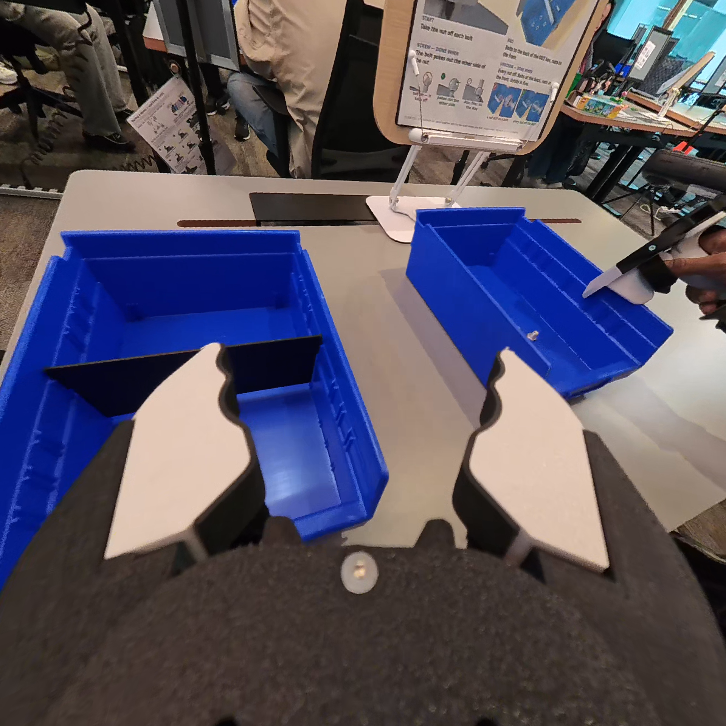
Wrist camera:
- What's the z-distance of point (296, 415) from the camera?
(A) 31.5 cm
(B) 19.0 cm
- (A) 31.5 cm
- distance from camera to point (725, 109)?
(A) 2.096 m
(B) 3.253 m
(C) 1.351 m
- (A) 2.096 m
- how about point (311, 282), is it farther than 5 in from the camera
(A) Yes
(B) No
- (A) Yes
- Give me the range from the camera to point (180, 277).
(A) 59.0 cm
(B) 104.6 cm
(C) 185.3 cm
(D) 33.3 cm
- (D) 33.3 cm
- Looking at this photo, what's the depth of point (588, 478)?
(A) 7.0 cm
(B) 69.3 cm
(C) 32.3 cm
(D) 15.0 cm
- (A) 7.0 cm
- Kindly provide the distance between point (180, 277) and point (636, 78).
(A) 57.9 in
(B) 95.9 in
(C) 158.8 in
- (C) 158.8 in
